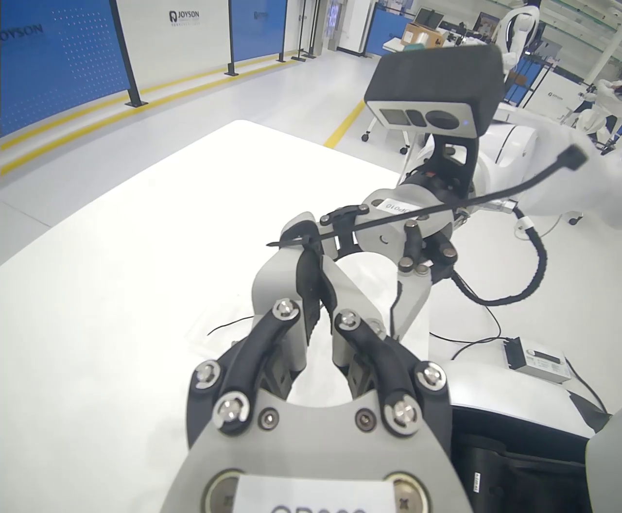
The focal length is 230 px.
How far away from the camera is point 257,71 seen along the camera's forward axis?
117.82 inches

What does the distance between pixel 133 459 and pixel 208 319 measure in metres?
0.148

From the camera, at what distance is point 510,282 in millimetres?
1320

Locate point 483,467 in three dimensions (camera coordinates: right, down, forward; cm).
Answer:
(41.0, 51.9, 51.8)

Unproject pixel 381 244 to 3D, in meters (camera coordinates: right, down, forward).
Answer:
(0.050, -0.009, 0.179)

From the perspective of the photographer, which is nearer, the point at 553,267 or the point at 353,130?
the point at 553,267

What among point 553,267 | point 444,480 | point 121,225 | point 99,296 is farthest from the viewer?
point 553,267

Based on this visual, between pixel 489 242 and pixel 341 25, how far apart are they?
4870 millimetres

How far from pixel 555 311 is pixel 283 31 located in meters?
4.519

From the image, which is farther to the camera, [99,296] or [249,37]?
[249,37]

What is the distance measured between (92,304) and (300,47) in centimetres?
493.4

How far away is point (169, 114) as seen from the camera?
1.928 meters

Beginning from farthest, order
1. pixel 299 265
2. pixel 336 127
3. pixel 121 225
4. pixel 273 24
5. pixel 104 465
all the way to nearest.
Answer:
pixel 273 24
pixel 336 127
pixel 121 225
pixel 104 465
pixel 299 265

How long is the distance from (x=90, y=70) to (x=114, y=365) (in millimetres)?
2313

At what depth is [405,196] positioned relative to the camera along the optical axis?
0.621 ft

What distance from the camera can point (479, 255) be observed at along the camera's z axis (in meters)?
1.419

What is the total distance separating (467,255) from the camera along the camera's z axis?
140.1cm

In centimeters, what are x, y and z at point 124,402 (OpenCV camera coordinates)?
(-19.5, 14.9, 22.3)

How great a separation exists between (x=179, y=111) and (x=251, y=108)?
67.2 cm

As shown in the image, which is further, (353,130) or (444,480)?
(353,130)

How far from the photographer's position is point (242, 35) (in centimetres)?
266.3

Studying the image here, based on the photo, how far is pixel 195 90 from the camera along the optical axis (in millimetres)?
2272

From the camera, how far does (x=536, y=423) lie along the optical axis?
49.8cm
